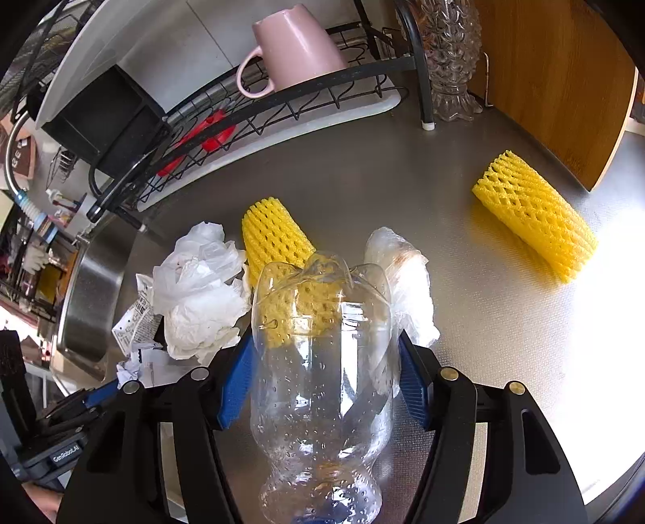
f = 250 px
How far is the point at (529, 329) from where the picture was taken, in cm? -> 10.0 centimetres.
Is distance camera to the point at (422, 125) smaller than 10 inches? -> Yes.
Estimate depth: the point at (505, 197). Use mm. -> 111 millimetres.
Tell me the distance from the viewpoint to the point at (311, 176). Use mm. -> 211 millimetres.
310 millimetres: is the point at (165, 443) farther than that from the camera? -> No.
